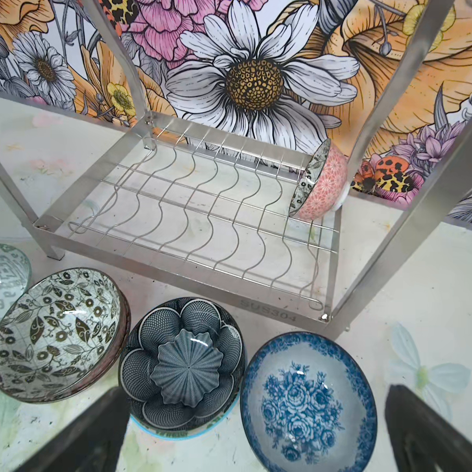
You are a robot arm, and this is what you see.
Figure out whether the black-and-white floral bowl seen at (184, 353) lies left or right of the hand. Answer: left
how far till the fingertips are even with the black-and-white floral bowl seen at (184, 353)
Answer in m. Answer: 0.154 m
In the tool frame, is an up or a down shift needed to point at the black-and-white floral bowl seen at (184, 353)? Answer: down
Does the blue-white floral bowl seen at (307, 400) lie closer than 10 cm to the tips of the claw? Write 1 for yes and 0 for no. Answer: 0
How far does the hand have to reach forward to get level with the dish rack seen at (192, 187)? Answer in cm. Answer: 40.7 cm
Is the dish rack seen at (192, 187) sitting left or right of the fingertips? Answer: left
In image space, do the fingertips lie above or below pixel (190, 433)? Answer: above
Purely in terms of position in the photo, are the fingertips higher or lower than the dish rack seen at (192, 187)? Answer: lower
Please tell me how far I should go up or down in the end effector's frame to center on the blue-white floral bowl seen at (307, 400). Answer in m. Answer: down 0.166 m
